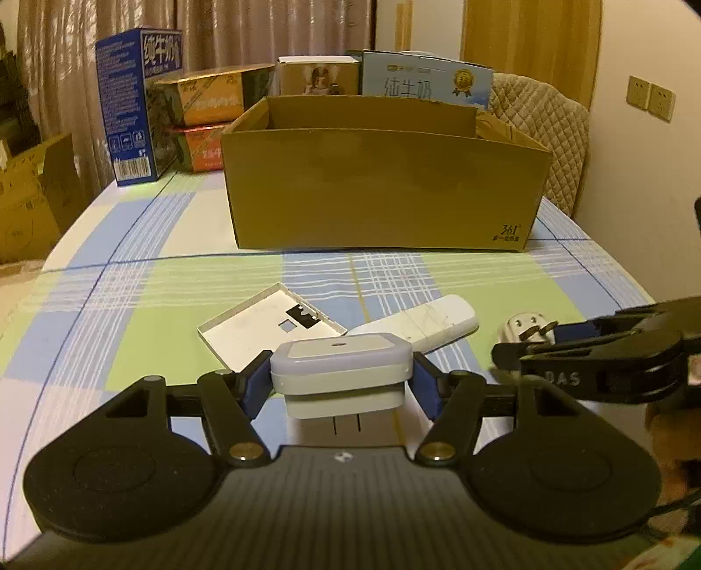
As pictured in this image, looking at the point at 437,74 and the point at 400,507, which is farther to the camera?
the point at 437,74

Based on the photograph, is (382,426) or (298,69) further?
(298,69)

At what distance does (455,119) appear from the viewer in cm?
44.4

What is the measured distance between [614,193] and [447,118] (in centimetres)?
68.8

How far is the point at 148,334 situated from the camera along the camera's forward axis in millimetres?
244

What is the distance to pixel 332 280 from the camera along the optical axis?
1.018 feet

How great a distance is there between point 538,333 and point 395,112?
376 mm

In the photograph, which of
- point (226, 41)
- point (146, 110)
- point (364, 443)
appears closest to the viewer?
point (364, 443)

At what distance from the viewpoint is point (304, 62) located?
0.446 metres

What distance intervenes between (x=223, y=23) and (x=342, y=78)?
1.088 meters

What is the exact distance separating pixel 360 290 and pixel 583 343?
0.202 meters

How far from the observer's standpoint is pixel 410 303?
0.947 ft

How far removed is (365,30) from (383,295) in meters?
1.418

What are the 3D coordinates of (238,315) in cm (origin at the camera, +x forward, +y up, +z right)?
(26.9, -3.2, -8.9)

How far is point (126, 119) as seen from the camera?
1.348 ft

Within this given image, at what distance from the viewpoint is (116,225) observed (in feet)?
1.260

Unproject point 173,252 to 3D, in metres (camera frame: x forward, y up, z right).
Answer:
(0.338, 0.029, -0.193)

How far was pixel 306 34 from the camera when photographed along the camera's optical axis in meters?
1.130

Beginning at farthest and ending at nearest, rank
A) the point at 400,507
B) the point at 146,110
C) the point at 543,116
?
the point at 543,116 → the point at 146,110 → the point at 400,507

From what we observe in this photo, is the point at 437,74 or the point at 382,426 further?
the point at 437,74

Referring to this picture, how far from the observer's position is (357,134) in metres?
0.264

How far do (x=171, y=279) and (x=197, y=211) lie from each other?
147 mm

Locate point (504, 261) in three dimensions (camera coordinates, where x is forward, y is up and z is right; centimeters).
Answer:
(34.2, 1.8, 18.5)
